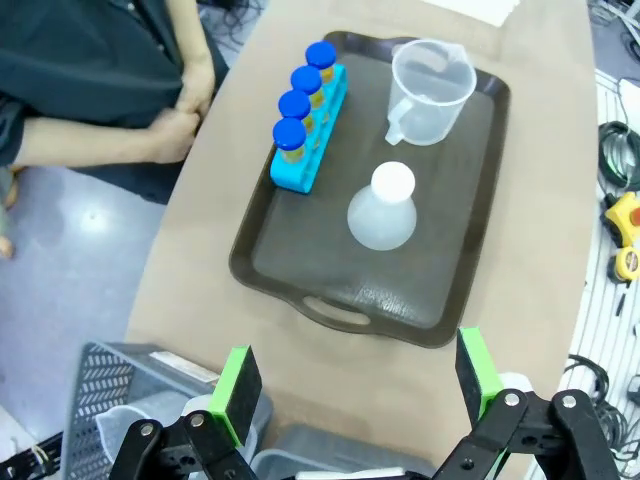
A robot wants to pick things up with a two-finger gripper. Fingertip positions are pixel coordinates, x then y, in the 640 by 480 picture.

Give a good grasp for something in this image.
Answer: [[365, 163], [419, 218]]

